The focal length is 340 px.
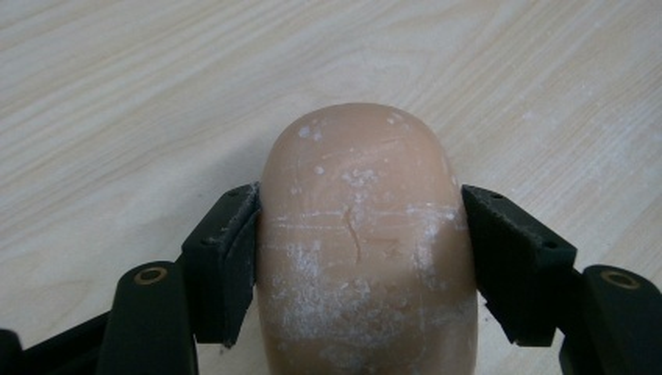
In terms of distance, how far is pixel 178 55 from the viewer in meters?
0.16

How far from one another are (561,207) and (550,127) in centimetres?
4.1

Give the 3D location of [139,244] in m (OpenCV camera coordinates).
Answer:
(-0.077, 0.023, 0.136)

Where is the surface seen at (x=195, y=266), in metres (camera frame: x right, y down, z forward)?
(-0.027, 0.016, 0.067)

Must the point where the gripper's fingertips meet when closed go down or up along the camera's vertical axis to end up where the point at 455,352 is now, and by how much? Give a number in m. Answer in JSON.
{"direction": "down", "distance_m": 0.030}

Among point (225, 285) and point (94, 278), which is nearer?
point (225, 285)

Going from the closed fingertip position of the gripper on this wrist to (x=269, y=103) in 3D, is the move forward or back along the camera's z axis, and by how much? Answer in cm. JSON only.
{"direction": "forward", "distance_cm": 4.5}

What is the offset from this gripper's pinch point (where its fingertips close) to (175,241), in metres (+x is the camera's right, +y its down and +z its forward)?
(-0.074, 0.016, 0.025)

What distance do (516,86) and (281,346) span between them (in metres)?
0.17

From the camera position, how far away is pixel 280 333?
0.248 ft

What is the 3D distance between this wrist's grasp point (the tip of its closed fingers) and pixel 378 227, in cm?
3.6

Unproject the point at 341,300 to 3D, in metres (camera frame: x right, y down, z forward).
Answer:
(0.003, 0.025, 0.073)

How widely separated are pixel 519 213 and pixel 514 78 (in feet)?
0.42

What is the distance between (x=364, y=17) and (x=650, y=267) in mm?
185

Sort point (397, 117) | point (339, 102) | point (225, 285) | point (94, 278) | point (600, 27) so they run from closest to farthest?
1. point (225, 285)
2. point (397, 117)
3. point (94, 278)
4. point (339, 102)
5. point (600, 27)

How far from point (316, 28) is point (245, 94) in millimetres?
51

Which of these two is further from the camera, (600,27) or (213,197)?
(600,27)

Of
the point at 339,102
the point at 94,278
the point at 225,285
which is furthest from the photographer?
the point at 339,102

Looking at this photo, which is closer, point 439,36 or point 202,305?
point 202,305

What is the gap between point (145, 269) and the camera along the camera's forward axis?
68mm

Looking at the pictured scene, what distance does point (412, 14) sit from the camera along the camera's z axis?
179 millimetres

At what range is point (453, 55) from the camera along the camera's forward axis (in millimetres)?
176

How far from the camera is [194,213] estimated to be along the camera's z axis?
14.1cm

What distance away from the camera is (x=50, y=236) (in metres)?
0.13

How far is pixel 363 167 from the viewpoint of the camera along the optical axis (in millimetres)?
81

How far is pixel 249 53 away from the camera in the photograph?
16.2cm

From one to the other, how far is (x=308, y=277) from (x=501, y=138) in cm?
13.6
